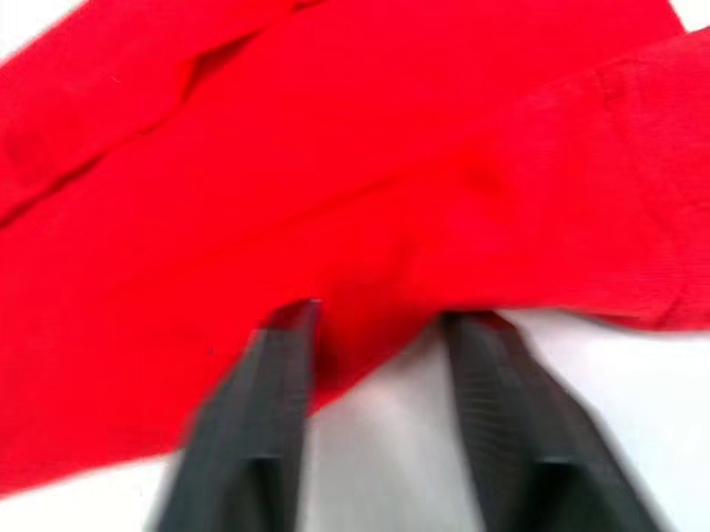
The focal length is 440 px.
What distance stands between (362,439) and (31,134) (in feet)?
0.482

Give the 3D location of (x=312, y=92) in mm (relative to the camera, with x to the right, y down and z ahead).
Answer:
(-12, -47, 120)

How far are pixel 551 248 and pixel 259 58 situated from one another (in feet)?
0.325

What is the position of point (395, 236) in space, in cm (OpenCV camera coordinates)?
(0.9, -0.6, 9.8)

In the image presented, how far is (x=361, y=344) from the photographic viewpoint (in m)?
0.093

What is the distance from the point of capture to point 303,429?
73 millimetres

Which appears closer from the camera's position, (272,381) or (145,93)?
(272,381)

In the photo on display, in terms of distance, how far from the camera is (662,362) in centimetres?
8.8

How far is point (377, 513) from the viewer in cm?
8.8

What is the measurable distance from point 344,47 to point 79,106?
0.295 feet

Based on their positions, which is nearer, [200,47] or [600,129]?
[600,129]

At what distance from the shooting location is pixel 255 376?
0.068 m

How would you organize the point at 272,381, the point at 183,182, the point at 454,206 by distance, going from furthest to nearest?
the point at 183,182
the point at 454,206
the point at 272,381

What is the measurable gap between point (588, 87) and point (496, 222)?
1.45 inches

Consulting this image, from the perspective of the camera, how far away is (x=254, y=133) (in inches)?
4.90

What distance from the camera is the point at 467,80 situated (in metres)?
0.103

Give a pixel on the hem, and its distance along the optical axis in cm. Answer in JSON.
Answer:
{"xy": [366, 355], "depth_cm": 9.2}

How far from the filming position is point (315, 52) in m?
0.122
